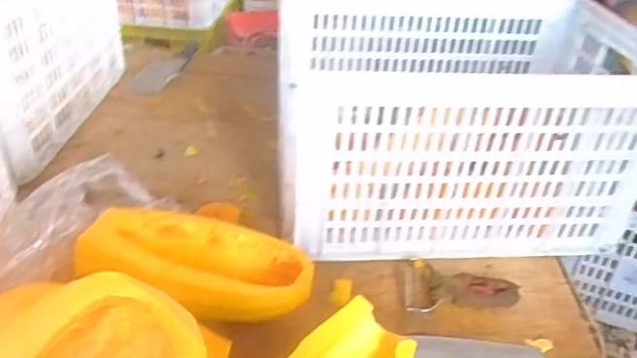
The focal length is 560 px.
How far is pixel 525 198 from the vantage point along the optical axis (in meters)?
0.773

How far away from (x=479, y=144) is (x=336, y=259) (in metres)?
0.255

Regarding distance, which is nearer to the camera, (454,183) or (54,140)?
(454,183)

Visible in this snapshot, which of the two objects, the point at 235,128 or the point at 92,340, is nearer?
the point at 92,340

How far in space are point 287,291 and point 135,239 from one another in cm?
23.0

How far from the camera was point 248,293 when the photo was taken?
0.619 metres

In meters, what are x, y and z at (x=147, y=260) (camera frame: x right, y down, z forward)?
(-0.197, 0.093, 0.645)

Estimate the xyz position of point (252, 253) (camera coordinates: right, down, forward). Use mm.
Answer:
(-86, 97, 732)

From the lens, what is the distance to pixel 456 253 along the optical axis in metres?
0.809

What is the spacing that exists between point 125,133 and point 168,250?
408 mm

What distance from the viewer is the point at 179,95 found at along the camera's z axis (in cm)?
118.7

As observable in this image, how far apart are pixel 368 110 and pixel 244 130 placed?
1.490 ft

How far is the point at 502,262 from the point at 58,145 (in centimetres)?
76.7

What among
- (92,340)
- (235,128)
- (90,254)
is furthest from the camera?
(235,128)

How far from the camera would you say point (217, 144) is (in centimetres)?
104.1

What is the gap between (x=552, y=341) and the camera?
2.295ft

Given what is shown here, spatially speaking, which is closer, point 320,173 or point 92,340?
point 92,340

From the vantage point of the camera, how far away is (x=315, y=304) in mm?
745

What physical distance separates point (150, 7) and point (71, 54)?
2.487ft

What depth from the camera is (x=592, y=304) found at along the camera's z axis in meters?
1.195

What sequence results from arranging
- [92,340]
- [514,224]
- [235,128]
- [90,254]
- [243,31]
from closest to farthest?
[92,340] → [90,254] → [514,224] → [235,128] → [243,31]

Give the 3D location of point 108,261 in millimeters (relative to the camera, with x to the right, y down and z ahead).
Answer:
(-240, 94, 640)

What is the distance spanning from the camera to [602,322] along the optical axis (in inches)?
47.92
